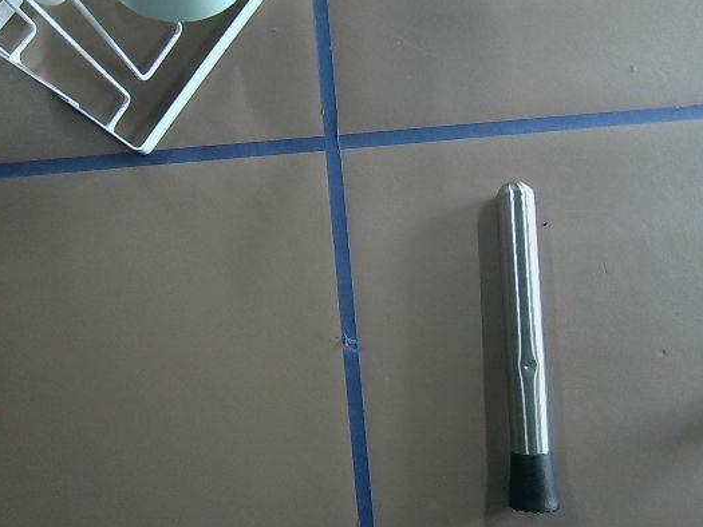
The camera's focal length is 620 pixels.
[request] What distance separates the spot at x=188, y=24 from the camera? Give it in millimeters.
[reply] Looks like 418mm.
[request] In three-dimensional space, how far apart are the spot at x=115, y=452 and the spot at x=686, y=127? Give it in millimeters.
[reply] The distance is about 435mm.
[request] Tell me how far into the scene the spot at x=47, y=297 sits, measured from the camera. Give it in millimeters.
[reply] About 412mm from the camera.
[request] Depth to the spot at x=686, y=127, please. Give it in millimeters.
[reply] 414mm from the camera.
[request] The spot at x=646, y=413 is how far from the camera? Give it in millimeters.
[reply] About 404mm.
